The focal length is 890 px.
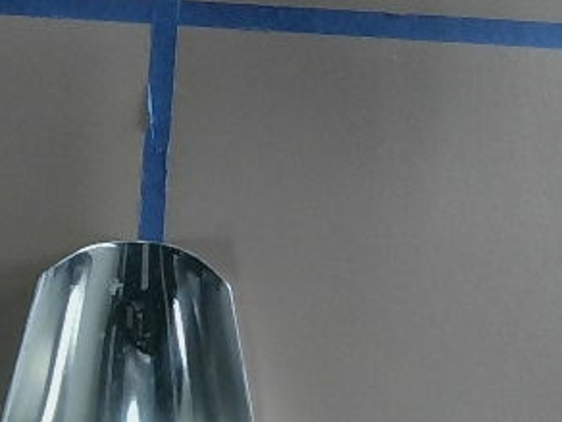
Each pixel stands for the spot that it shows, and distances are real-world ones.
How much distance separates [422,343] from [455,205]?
5.5 centimetres

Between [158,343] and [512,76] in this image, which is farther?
[512,76]

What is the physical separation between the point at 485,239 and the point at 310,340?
0.258 ft

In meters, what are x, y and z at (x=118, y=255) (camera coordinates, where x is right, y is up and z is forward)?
(-0.062, -0.017, 0.334)

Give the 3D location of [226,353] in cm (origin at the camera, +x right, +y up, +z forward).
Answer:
(-2.1, -5.3, 33.4)

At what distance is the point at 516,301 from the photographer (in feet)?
1.159

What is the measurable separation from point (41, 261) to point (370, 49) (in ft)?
0.498

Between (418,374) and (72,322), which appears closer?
(72,322)

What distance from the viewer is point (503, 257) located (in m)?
0.353

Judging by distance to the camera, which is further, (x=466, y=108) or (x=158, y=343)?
(x=466, y=108)

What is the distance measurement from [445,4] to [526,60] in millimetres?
38

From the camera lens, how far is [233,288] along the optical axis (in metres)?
0.345

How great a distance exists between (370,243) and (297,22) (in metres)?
0.091

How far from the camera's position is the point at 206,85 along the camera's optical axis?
344 mm

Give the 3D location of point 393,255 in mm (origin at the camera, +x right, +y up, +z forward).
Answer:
(44, -17, 350)

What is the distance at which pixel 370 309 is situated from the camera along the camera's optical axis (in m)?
0.349

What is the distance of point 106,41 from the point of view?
34.0 centimetres

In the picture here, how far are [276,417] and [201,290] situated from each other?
5.9cm

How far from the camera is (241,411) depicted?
1.088ft

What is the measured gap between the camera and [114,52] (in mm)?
341

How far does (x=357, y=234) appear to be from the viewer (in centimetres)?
34.9
